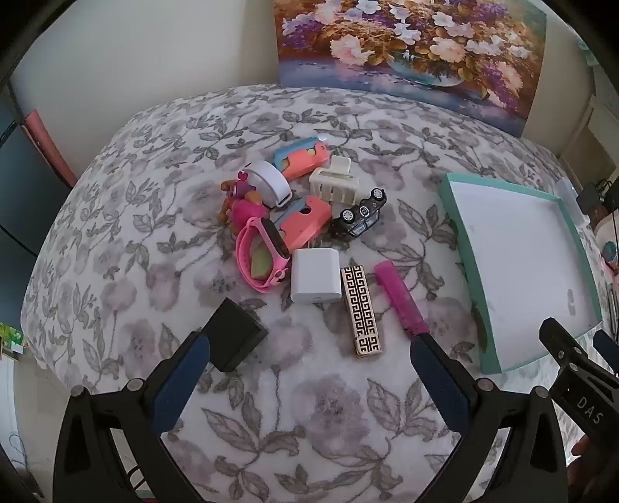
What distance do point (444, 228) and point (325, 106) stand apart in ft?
0.99

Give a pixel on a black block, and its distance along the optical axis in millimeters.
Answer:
(234, 334), 175 millimeters

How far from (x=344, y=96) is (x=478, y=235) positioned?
359 mm

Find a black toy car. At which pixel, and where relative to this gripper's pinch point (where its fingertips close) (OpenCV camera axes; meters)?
(361, 214), offset (0.051, -0.083, 0.086)

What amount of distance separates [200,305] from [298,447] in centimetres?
16.0

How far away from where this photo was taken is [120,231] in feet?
0.88

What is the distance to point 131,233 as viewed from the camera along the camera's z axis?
0.26 metres

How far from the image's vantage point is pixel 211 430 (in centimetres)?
16.2

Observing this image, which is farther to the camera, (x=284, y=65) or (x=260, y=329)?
(x=284, y=65)

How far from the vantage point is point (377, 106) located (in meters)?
0.36

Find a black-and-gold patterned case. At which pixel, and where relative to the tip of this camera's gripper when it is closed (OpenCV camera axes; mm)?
(361, 311), offset (44, 3, 60)

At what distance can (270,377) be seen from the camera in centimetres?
18.3

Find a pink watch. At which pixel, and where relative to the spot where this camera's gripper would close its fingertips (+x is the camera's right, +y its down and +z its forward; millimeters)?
(263,257), offset (-42, -43, 89)

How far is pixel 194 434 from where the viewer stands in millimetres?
159

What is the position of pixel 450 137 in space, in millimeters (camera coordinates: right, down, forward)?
(247, -223, 315)

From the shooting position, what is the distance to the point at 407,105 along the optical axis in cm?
36.1

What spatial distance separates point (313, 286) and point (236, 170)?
0.635 ft

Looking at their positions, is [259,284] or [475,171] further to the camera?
[475,171]

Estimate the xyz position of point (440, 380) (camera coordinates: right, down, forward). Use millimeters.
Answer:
(52, 45, 75)

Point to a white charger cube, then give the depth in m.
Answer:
[315, 275], 0.195 m

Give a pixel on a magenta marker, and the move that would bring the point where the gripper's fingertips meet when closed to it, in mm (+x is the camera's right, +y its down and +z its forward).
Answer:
(400, 298), offset (83, -6, 70)

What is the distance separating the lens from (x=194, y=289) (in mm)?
222
